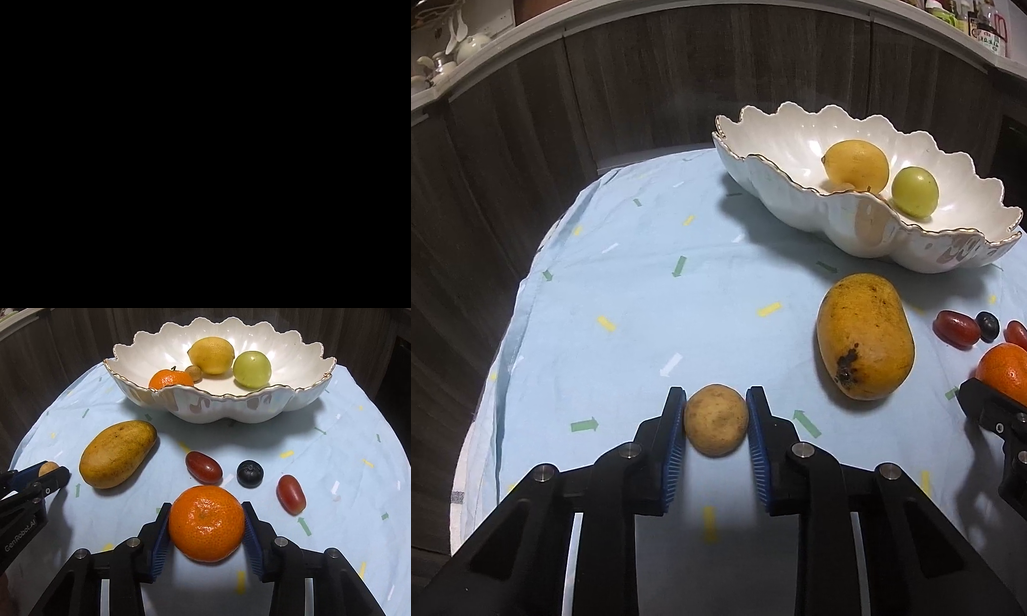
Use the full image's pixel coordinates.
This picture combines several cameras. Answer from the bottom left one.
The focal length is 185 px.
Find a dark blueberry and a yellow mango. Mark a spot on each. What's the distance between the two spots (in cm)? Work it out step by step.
Dark blueberry: pixel (250, 473), depth: about 13.5 cm
Yellow mango: pixel (117, 454), depth: about 12.8 cm
Offset in the image plane: about 10.1 cm
Depth offset = 13.5 - 12.8 = 0.7 cm
Total distance = sqrt(offset in the image plane^2 + depth offset^2) = sqrt(10.1^2 + 0.7^2) = 10.1 cm
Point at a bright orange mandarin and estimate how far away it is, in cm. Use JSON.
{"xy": [207, 523], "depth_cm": 9.0}
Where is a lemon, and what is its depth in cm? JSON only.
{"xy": [211, 354], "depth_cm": 20.6}
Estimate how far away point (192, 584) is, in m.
0.095
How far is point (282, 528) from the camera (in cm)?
11.6
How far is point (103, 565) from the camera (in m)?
0.064
